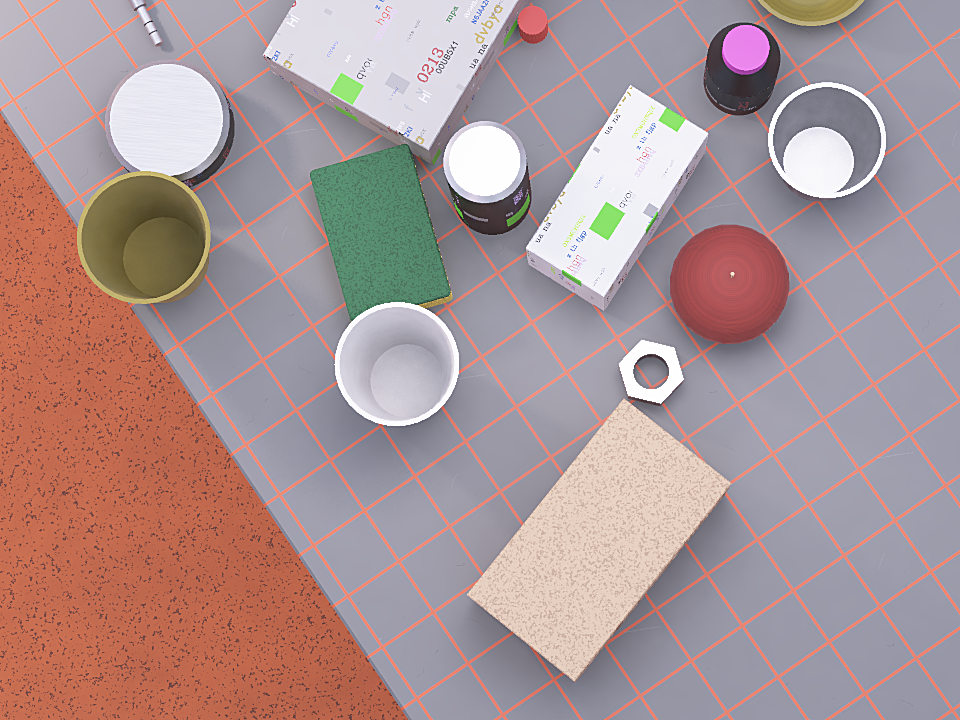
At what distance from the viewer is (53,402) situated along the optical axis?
2.57m

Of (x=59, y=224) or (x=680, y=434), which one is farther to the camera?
(x=59, y=224)

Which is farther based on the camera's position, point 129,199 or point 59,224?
point 59,224

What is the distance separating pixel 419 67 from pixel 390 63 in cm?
2.0

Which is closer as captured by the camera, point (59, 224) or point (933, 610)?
point (933, 610)

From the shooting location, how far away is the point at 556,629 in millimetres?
1823

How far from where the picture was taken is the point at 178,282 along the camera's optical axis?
194.4cm

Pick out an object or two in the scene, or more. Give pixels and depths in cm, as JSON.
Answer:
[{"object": "cup", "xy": [145, 238], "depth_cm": 194.9}, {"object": "plug", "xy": [146, 20], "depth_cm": 196.3}]

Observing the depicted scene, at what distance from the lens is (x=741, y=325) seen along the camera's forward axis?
1868 mm

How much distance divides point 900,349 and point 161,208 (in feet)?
1.67

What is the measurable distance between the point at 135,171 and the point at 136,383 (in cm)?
66.0

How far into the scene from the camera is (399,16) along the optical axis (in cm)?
190.7

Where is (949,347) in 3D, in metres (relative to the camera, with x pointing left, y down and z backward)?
(-0.316, -0.008, -1.920)

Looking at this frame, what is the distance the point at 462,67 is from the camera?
6.238 feet

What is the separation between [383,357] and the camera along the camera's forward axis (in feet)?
6.34

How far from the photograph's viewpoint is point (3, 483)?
255.9cm

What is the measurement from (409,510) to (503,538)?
0.217 feet

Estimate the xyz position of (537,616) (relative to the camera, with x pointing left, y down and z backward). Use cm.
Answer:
(-3.7, 16.4, -182.5)
